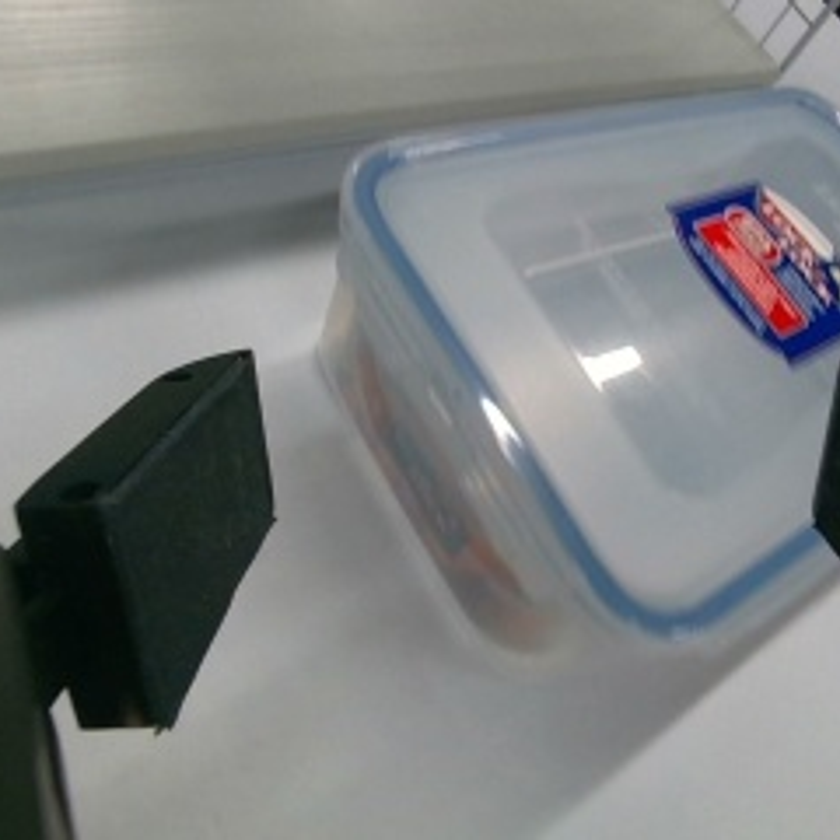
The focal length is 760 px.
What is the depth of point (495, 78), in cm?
28.6
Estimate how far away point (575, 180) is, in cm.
18.4
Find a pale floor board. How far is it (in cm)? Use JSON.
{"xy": [187, 89], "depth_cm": 22.7}
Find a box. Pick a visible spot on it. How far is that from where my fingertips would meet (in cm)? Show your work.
Where the fingertips would meet: pixel (561, 434), depth ~ 11.2 cm
Box: pixel (663, 351), depth ~ 16.7 cm
Ahead = object depth - fingertip depth = 16.7 - 11.2 = 5.5 cm
Right of the fingertips ~ 2.7 cm
Down from the fingertips ~ -1.7 cm
Distance = sqrt(ahead**2 + right**2 + down**2) = sqrt(5.5**2 + 2.7**2 + (-1.7)**2) = 6.4 cm
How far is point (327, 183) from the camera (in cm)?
24.3
